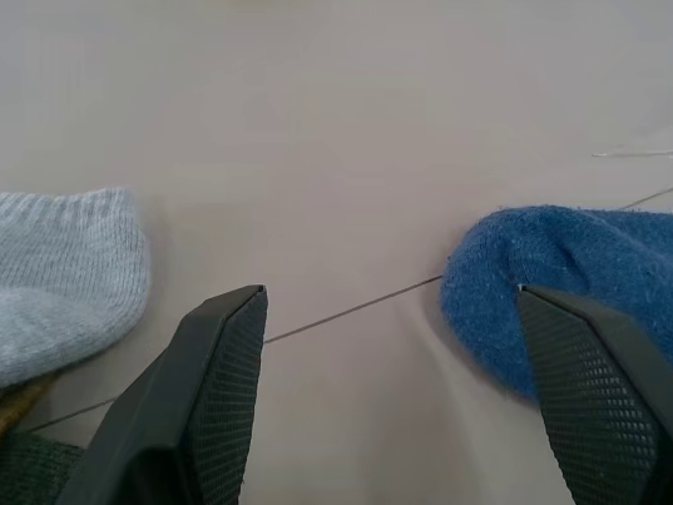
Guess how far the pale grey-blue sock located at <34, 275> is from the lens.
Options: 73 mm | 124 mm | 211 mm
124 mm
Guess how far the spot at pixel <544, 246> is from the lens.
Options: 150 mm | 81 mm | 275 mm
150 mm
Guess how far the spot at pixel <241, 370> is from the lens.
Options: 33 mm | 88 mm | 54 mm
88 mm
